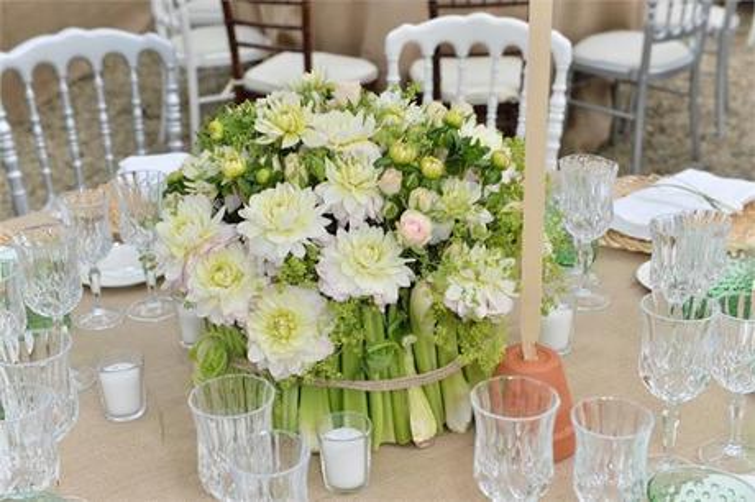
Q1. Seen from the camera, which is farther off, the clear drinking glass at (675, 361) or the white napkin at (153, 163)?
[A] the white napkin
[B] the clear drinking glass
A1. A

Q2. Hey, which is nearer the camera, point (87, 251) or the terracotta candle holder at (550, 378)?
[A] the terracotta candle holder at (550, 378)
[B] point (87, 251)
A2. A

Q3. From the camera, how far is the white votive candle at (122, 386)?
[A] 0.9 metres
[B] 1.7 metres
[C] 3.0 metres
A3. B

Q4. How far into the scene is the glass votive holder at (345, 451), counting from the camera?
[A] 1.5 metres
[B] 0.8 metres
A4. A

